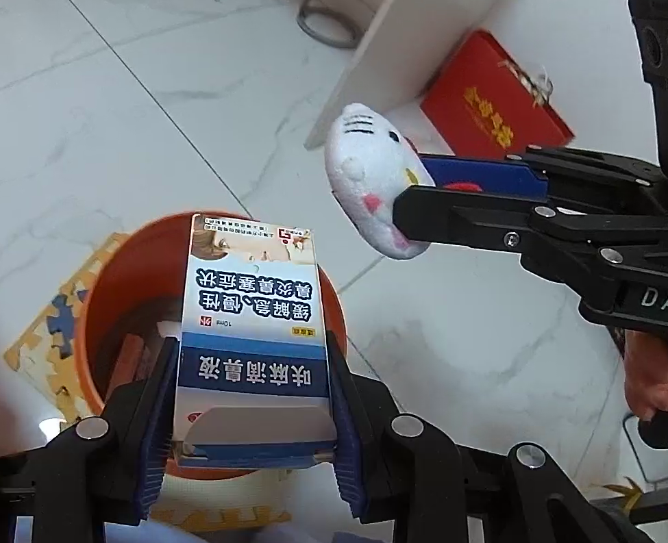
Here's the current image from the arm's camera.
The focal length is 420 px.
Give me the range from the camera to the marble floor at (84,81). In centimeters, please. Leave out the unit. 75.9
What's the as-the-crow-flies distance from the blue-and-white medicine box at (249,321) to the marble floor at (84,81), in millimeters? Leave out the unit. 952
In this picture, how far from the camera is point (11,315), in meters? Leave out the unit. 0.535
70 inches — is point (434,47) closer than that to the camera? Yes
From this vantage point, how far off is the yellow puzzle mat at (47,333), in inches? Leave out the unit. 21.5
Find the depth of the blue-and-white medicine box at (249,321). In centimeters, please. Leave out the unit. 10.3
